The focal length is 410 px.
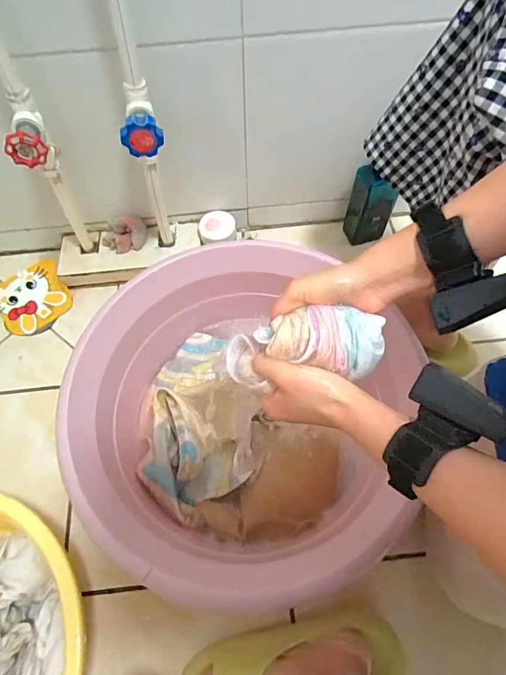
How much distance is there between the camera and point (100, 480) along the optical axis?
0.466 meters

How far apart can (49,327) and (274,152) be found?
20.30 inches

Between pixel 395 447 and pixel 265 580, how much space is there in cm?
21.7

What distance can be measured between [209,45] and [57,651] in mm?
742

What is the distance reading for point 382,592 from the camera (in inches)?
23.76

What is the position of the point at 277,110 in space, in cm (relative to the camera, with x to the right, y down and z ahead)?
(3.8, -34.8, 61.8)

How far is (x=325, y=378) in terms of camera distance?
35.6cm

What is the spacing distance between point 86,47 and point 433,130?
0.457 m

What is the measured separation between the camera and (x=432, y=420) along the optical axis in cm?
31.0

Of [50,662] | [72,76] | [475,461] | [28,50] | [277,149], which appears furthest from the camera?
[277,149]

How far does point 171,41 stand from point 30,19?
0.168 meters

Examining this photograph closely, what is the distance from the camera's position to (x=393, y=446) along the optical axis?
0.307 meters

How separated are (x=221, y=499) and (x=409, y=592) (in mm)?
313

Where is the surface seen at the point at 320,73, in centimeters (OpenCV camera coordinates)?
(9.5, -37.3, 57.0)

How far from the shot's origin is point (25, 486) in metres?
0.608

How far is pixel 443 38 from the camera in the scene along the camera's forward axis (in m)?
0.423

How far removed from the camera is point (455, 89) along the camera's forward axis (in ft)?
1.465

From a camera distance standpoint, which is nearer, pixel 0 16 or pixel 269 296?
pixel 0 16

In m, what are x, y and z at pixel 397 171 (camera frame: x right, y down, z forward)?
(0.192, -0.220, 0.538)

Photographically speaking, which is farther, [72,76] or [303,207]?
[303,207]

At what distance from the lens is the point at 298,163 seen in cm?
71.8

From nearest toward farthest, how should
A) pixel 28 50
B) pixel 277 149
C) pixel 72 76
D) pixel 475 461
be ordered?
1. pixel 475 461
2. pixel 28 50
3. pixel 72 76
4. pixel 277 149

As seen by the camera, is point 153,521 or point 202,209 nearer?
point 153,521
